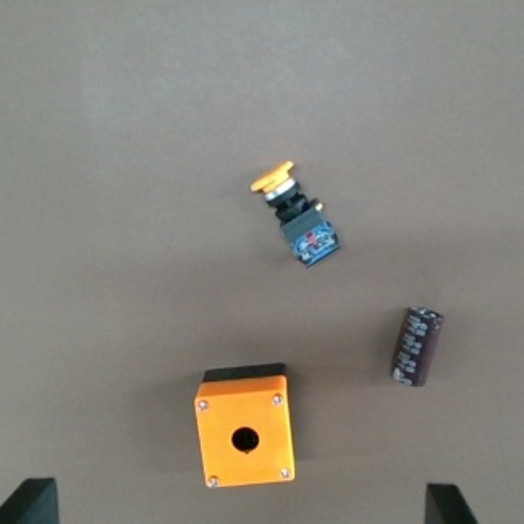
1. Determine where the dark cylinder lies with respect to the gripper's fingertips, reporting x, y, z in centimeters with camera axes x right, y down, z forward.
11.8, 0.2, 34.7
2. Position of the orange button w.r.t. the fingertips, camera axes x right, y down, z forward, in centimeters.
1.6, -10.6, 32.3
